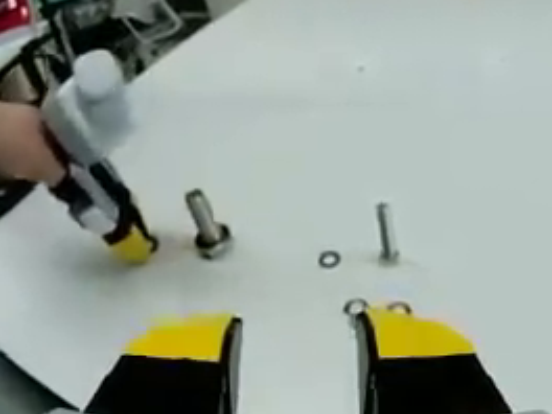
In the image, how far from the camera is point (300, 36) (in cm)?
83.2

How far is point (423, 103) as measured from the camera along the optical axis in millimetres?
535

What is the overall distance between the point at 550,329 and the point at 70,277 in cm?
44.9

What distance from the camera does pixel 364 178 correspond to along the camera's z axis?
453mm

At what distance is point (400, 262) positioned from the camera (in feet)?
1.173

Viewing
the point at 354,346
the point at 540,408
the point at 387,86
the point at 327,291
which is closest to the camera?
the point at 540,408

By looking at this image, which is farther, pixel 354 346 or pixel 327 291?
pixel 327 291

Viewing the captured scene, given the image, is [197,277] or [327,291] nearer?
[327,291]

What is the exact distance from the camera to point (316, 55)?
73.7 centimetres

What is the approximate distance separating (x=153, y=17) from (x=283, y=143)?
242.3 cm

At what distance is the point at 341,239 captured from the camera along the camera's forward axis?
1.298ft

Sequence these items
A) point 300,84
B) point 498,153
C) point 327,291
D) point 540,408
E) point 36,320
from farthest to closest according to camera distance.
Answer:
point 300,84 > point 498,153 > point 36,320 > point 327,291 > point 540,408

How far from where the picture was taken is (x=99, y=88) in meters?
0.306

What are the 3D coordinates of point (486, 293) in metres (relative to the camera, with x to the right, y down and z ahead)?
(0.158, 0.072, 0.309)

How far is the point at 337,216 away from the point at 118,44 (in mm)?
2668

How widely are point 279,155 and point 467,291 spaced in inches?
11.22

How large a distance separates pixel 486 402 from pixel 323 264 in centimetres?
31.0

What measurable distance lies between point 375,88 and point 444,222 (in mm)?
282

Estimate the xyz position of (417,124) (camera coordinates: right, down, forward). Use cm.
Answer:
(16.8, -9.5, 50.2)

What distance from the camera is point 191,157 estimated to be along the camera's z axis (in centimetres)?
57.0

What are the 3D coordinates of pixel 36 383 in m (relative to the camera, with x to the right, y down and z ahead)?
(-0.212, 0.170, 0.338)

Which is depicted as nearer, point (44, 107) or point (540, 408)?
point (540, 408)

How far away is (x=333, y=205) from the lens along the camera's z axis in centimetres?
43.3
